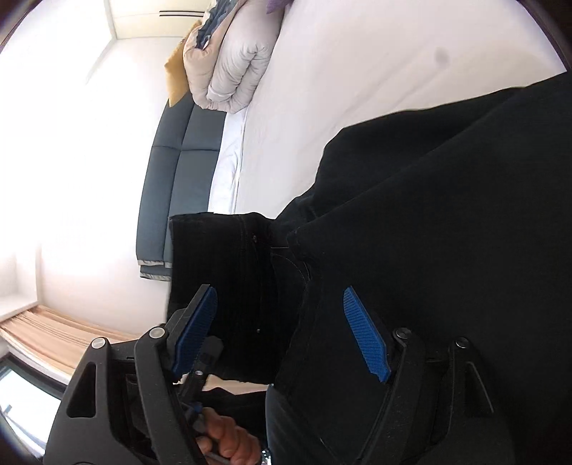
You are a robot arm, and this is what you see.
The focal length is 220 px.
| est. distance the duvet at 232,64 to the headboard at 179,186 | 1.19 m |
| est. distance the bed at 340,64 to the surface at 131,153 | 2.01 m |
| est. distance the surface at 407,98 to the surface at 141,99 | 2.30 m |
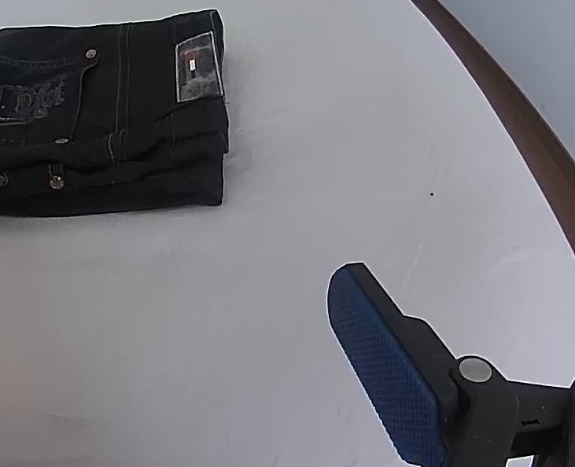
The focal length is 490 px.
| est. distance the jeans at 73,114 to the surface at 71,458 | 0.27 m |
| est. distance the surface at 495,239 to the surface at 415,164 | 0.09 m |
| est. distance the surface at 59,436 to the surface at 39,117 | 0.27 m |
